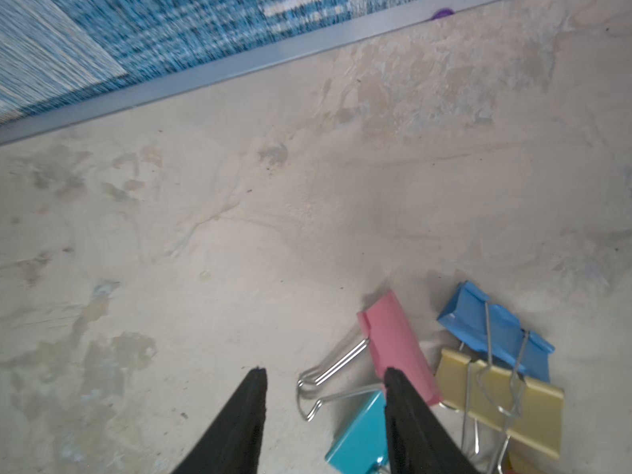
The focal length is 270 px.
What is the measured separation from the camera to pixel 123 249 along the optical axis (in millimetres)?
214

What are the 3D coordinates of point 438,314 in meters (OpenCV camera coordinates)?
(0.072, 0.042, 0.155)

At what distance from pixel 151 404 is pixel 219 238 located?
113 mm

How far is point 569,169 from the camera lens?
15.3cm

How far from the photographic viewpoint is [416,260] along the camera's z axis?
0.535 feet

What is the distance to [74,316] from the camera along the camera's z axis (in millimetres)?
213

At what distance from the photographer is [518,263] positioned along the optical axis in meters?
0.150

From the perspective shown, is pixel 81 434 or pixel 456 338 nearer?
pixel 456 338

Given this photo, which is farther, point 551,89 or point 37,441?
point 37,441

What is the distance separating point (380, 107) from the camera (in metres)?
0.186

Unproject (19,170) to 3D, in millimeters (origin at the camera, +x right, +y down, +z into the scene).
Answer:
(-271, -57, 255)

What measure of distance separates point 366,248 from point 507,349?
87 mm

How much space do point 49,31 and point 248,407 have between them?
309mm

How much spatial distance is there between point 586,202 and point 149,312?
0.947 ft

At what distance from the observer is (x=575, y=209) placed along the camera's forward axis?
0.149 m

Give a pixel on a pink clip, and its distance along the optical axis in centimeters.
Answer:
(398, 349), 13.3 centimeters

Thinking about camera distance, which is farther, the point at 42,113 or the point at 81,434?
the point at 42,113

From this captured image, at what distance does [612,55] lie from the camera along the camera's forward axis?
158 millimetres
